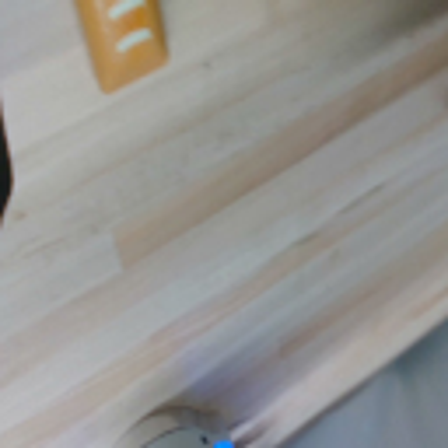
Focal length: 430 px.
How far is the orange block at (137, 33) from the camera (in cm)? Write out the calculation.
Actual size ≈ 4.3 cm
Endpoints: (92, 46), (163, 26)
Size in pixels = √((163 - 92)² + (46 - 26)²) = 74 px
Depth = focal length × actual size / size in pixels = 430 × 4.3 / 74 = 25.0 cm
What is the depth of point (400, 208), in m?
0.524
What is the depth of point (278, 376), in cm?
56.0
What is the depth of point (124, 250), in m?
0.352
